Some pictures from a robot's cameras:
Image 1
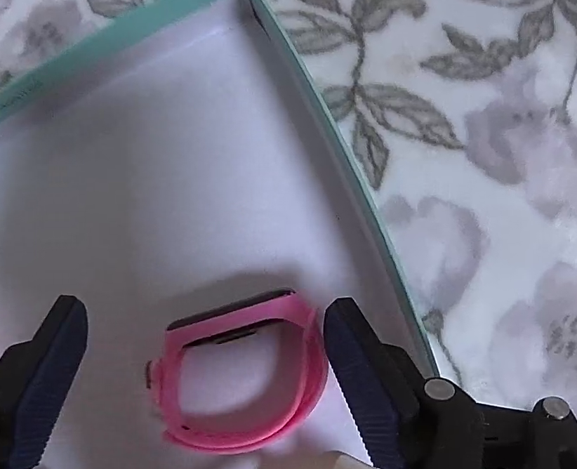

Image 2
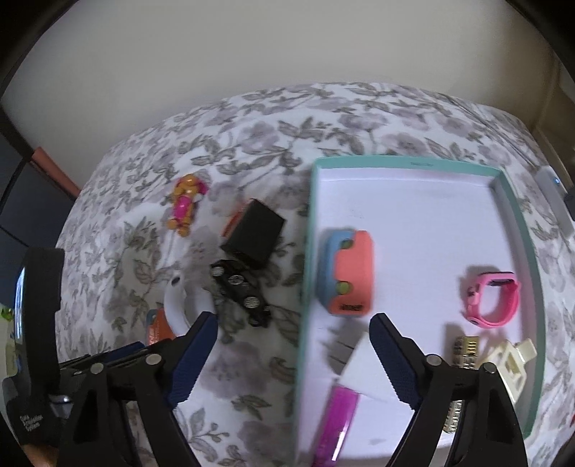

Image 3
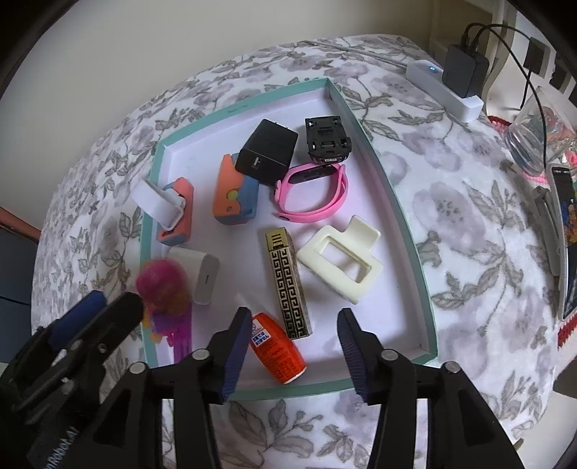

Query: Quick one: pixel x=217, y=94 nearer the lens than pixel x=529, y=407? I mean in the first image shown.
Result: No.
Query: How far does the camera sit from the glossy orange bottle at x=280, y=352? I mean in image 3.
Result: 0.141 m.
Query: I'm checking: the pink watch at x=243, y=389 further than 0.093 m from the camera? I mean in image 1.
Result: Yes.
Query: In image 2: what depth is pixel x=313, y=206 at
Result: 0.189 m.
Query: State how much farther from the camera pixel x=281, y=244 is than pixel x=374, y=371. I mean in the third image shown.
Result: 0.089 m.
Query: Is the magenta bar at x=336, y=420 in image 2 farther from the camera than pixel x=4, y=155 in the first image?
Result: No.
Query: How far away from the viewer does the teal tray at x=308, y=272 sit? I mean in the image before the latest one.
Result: 0.167 m.
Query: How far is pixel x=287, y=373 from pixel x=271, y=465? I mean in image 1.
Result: 0.036 m.
